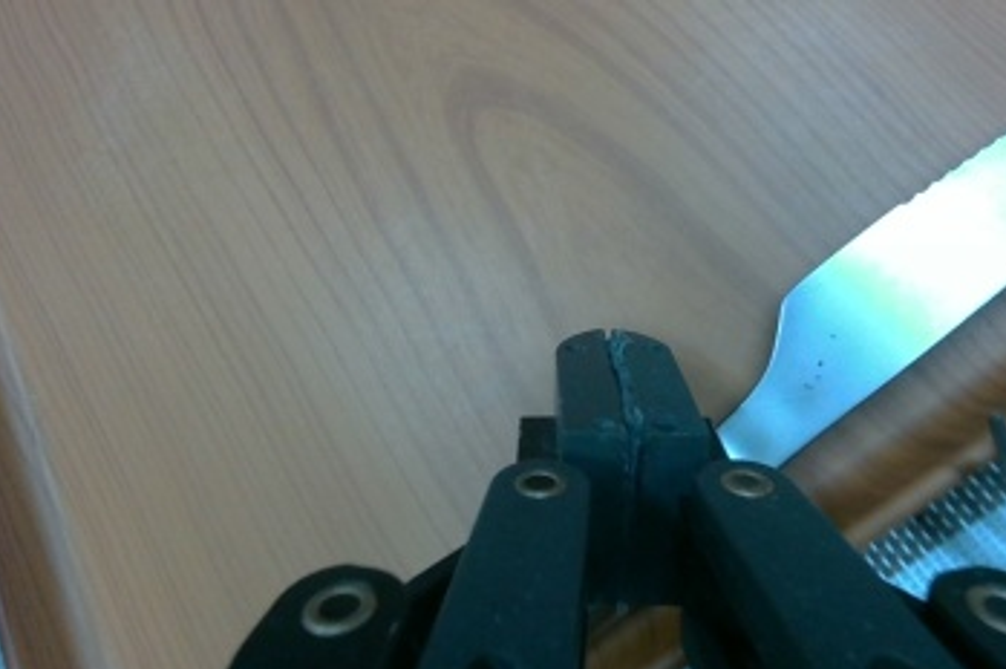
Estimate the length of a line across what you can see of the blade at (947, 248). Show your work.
Physical span ~ 2.0 cm
Opposite edges: (911, 203), (987, 298)
Apparent span = sqrt((987 - 911)**2 + (298 - 203)**2) = 122 px
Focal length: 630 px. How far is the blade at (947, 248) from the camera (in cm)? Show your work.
Depth = focal length * physical span / apparent span = 630 * 2.0 / 122 = 10.3 cm
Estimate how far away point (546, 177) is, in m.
0.13
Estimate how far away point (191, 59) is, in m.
0.17
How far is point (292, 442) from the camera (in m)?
0.13
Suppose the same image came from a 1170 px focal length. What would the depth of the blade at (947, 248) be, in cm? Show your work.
Depth = focal length * physical span / apparent span = 1170 * 2.0 / 122 = 19.2 cm
